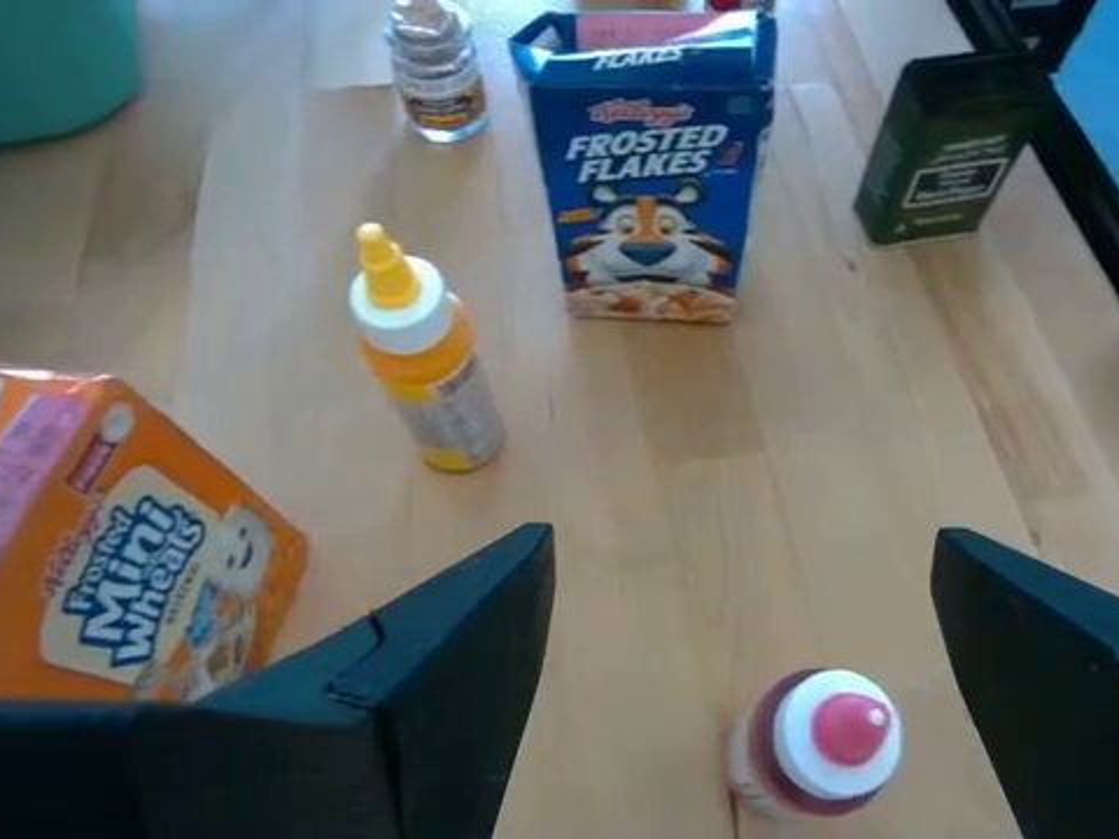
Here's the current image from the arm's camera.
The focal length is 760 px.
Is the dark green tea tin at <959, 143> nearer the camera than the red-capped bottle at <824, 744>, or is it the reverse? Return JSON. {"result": "red-capped bottle"}
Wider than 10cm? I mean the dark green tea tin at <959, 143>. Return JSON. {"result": false}
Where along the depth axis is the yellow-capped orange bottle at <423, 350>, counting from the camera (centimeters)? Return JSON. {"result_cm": 22.7}
